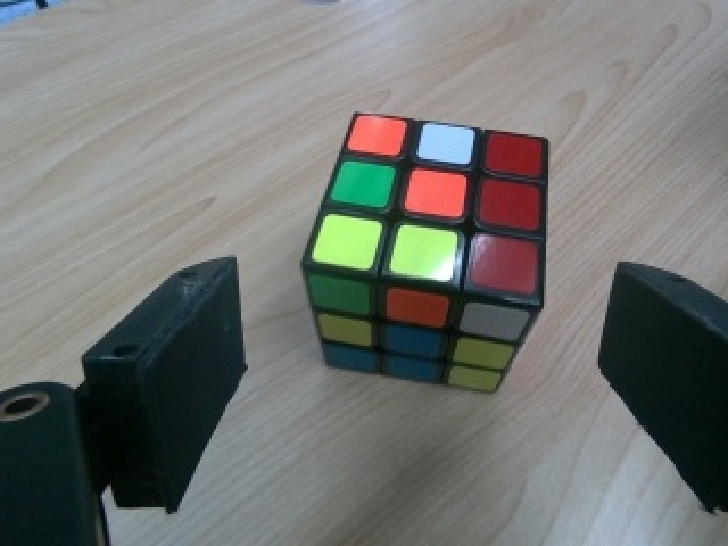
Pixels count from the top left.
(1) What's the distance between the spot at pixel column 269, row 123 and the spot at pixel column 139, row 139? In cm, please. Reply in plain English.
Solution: roughly 5.8 centimeters
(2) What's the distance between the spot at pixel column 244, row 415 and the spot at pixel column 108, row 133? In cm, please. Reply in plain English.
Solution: roughly 15.2 centimeters
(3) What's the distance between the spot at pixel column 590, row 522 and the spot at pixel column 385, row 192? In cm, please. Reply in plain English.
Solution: roughly 10.6 centimeters
